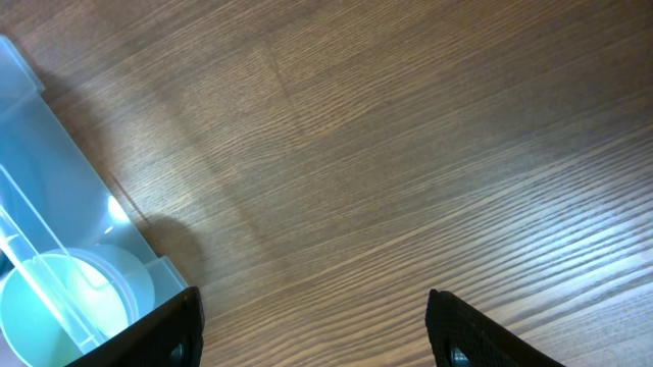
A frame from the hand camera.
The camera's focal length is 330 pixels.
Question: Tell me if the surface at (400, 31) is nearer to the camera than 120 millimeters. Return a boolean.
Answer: false

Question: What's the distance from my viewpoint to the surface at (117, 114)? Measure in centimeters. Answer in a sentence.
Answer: The surface at (117, 114) appears at a camera distance of 32.0 centimeters.

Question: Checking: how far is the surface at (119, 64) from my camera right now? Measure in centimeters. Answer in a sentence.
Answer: The z-distance from the camera to the surface at (119, 64) is 31.3 centimeters.

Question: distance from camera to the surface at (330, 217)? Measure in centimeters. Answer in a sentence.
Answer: The z-distance from the camera to the surface at (330, 217) is 32.0 centimeters.

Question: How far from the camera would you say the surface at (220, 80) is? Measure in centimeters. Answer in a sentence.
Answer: In this image, the depth of the surface at (220, 80) is roughly 30.9 centimeters.

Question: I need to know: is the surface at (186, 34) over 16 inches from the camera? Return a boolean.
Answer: false

